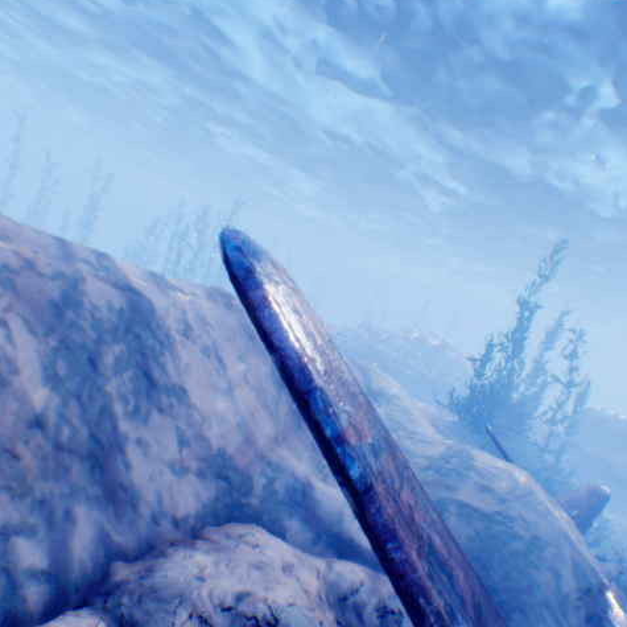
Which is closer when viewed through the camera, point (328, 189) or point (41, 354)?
point (41, 354)

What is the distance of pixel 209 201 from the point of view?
2615 inches

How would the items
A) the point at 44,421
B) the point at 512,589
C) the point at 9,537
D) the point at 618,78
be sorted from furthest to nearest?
the point at 618,78, the point at 512,589, the point at 44,421, the point at 9,537

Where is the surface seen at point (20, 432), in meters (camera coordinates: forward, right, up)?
(3.40, -2.40, -0.98)

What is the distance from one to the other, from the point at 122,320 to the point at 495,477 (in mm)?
6221

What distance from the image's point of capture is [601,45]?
1173 cm

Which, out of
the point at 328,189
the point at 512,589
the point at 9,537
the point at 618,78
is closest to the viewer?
the point at 9,537

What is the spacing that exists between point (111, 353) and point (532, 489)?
671cm

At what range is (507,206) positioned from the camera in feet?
80.7

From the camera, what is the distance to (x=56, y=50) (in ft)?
91.0

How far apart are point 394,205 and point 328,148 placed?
828 cm

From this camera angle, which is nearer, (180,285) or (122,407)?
(122,407)

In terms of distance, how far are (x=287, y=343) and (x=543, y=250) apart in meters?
31.5

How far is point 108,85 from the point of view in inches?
1195

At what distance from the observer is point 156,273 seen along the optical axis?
19.8 feet

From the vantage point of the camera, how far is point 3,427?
3315mm

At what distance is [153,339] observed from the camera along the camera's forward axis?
16.4 ft

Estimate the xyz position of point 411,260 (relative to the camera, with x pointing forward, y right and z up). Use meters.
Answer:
(51.89, 11.87, 6.26)

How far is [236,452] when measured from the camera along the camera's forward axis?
5.21 m

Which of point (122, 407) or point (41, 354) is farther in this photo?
point (122, 407)

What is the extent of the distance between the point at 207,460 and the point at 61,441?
163cm

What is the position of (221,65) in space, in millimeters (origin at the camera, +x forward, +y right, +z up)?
(21146, -4434, 11810)

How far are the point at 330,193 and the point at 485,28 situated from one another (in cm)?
2362
